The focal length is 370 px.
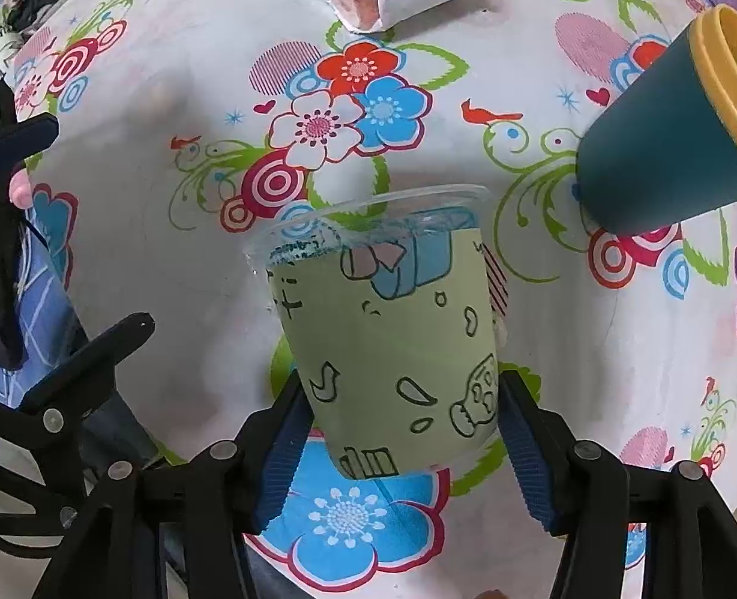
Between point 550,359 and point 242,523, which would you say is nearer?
point 242,523

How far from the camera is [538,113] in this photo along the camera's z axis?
15.1cm

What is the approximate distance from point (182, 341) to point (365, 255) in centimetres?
11.0

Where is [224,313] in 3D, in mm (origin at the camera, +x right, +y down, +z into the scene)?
(-61, 6, 148)

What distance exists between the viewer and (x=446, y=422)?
0.085m

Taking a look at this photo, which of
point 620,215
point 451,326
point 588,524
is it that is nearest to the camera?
point 588,524

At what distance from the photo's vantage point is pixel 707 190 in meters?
0.078

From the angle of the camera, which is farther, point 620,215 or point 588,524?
point 620,215

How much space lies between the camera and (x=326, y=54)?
155 mm

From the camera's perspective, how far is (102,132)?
6.13 inches

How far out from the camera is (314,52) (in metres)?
0.156

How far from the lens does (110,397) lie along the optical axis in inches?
3.72

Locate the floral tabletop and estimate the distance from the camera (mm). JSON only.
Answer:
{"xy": [167, 295], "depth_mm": 149}

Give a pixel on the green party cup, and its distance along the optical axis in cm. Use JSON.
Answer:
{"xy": [395, 349], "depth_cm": 8.2}

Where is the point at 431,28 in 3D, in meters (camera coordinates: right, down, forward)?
(0.030, -0.144, 0.156)

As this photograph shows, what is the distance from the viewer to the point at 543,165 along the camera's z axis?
0.150 meters

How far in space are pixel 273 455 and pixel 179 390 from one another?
9.0 centimetres

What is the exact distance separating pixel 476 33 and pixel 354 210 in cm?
12.3

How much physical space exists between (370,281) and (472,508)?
12.2 cm
